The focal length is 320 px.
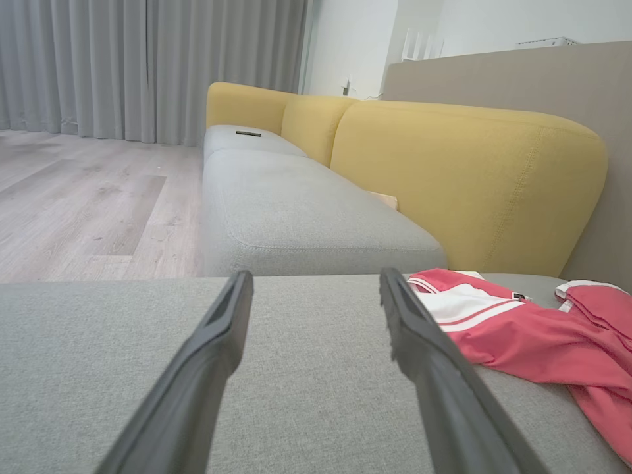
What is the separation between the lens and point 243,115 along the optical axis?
2744mm

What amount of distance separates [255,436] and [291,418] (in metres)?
0.030

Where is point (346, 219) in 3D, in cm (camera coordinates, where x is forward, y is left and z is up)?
(78.2, -7.4, 4.2)

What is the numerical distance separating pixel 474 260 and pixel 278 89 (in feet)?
10.878

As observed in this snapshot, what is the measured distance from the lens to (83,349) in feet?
0.883

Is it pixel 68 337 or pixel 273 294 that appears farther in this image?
pixel 273 294

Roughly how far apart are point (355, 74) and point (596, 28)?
1.382 m

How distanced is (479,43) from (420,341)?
6.270ft

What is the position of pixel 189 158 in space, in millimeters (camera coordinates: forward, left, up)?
(2888, 1124, 696)

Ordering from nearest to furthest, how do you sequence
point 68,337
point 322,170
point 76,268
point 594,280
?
1. point 68,337
2. point 594,280
3. point 76,268
4. point 322,170

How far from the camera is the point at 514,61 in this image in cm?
107.9

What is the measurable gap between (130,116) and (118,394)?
144.62 inches

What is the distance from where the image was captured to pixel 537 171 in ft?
2.298

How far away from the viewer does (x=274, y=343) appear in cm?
30.8

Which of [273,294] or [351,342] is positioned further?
[273,294]

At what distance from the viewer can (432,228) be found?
0.935 meters

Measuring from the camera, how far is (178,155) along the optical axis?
117.27 inches

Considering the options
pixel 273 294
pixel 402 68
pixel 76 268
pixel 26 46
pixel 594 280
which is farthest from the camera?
pixel 26 46

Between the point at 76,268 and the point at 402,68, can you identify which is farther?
the point at 402,68

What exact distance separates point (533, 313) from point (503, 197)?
0.479 metres

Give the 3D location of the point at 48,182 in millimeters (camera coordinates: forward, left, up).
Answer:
(1755, 1494, 309)

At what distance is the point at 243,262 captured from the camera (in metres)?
0.629

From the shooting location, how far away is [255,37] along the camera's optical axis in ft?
10.852
